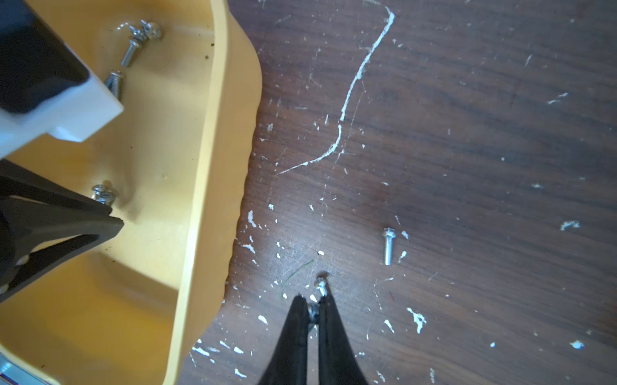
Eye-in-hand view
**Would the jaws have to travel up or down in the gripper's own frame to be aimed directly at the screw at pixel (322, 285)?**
down

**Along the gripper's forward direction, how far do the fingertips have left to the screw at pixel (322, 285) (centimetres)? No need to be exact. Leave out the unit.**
5

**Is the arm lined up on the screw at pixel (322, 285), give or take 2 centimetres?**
nope

